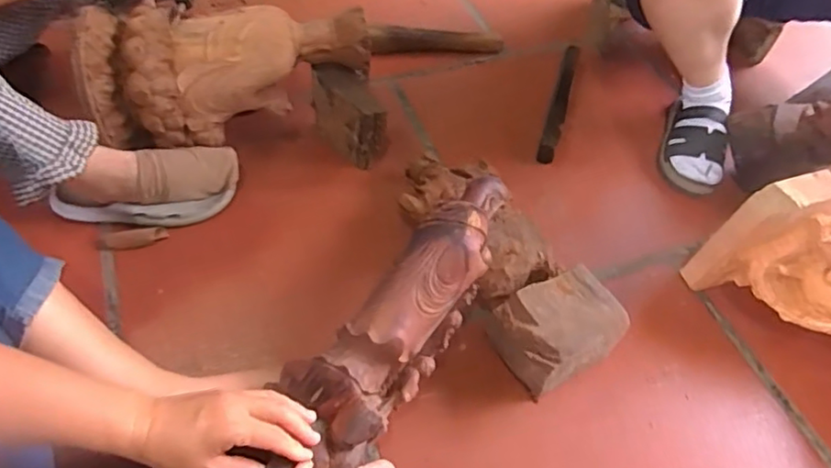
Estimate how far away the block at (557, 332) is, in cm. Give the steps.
Edge pixels: (502, 361), (611, 293)
Actual size ≈ 16.0 cm
Size in pixels = √((611 - 502)² + (361 - 293)²) = 128 px
Focal length ≈ 580 px
Distance from the camera = focal length · actual size / size in pixels = 580 · 16.0 / 128 = 72.5 cm
